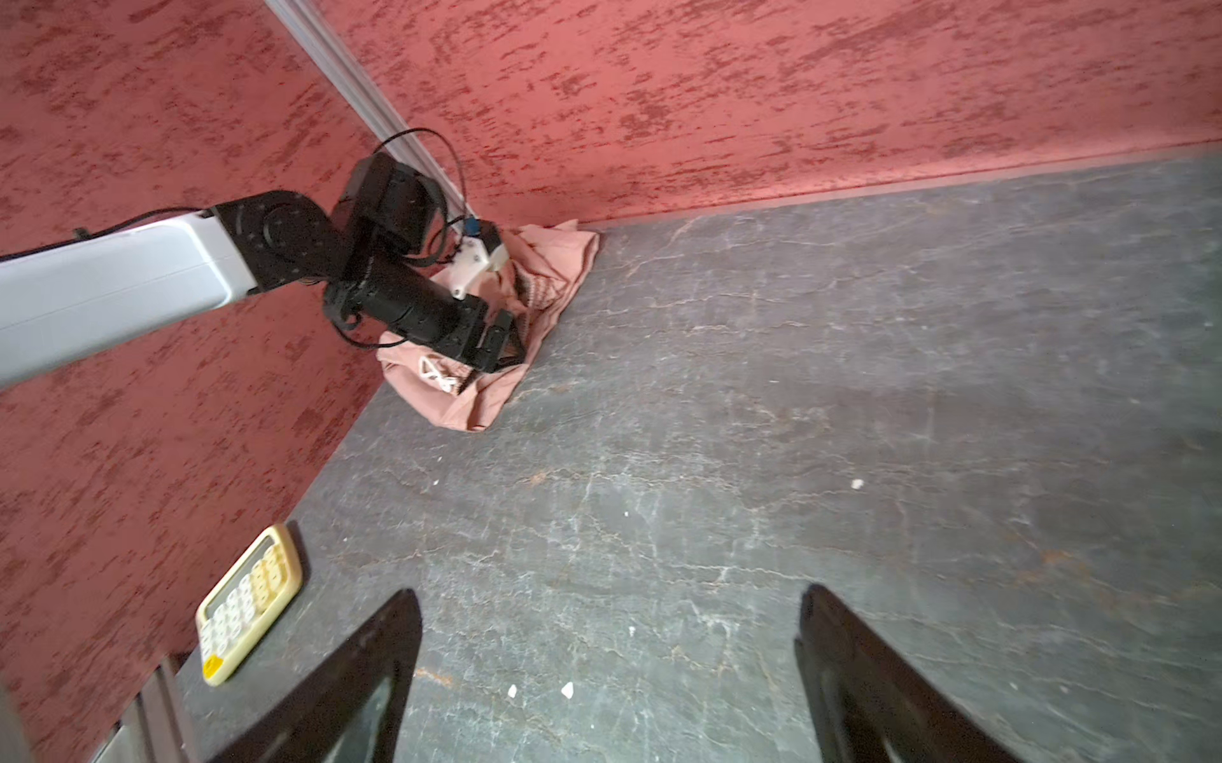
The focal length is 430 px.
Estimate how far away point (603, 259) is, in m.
0.58
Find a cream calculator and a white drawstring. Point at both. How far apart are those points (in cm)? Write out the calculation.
Cream calculator: at (256, 589), depth: about 49.7 cm
White drawstring: at (430, 372), depth: about 51.5 cm
Difference across the image: about 30.7 cm
Depth difference = 51.5 - 49.7 = 1.8 cm
Straight-line distance = sqrt(difference across the image^2 + depth difference^2) = sqrt(30.7^2 + 1.8^2) = 30.8 cm
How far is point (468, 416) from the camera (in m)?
0.51
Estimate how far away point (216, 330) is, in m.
0.56
